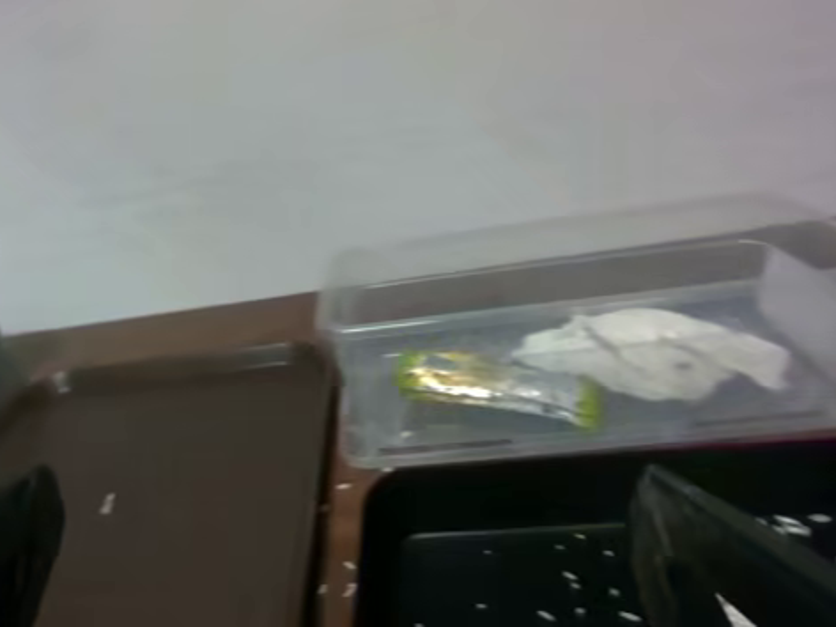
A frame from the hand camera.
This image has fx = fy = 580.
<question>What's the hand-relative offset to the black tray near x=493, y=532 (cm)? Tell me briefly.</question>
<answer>8.4 centimeters to the right, 16.9 centimeters down and 16.0 centimeters forward in the hand's frame.</answer>
